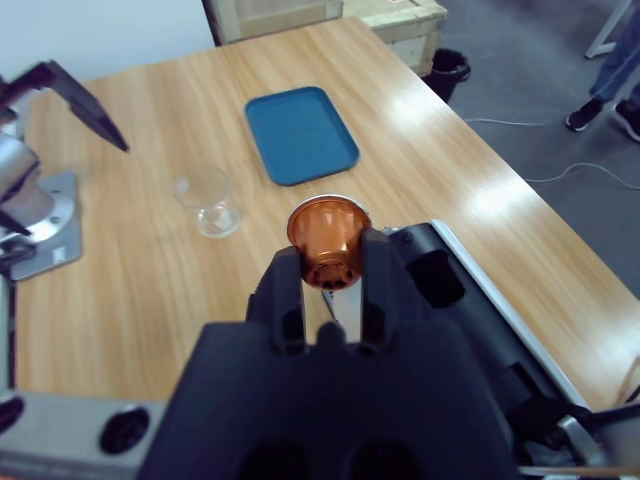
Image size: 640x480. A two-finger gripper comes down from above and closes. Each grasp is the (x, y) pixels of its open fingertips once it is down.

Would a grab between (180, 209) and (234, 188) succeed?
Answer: Yes

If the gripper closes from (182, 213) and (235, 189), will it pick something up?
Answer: Yes

